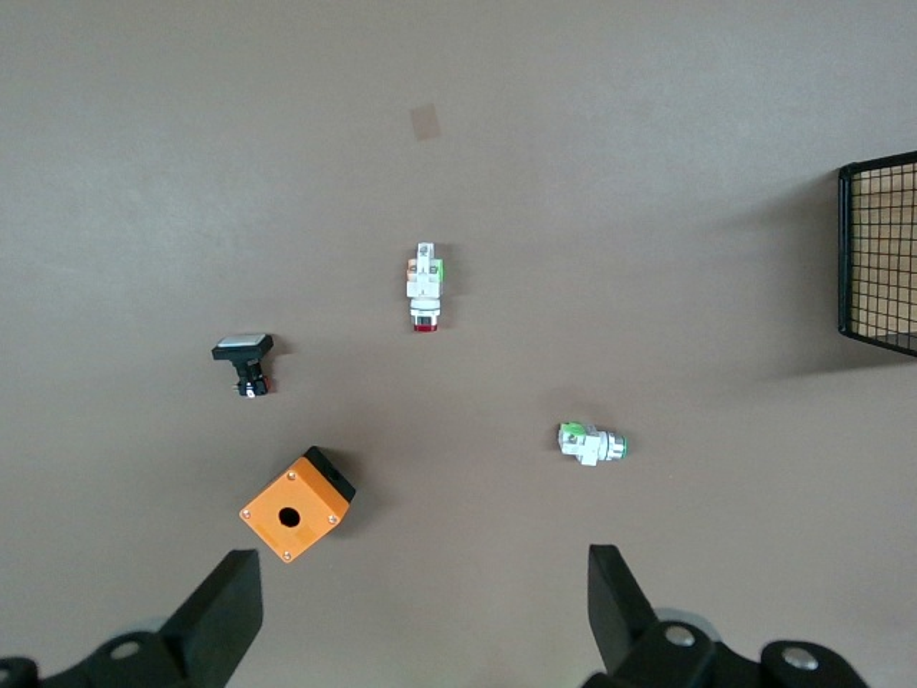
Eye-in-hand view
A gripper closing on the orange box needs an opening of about 9.8 cm.
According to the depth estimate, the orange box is 53.9 cm from the camera.
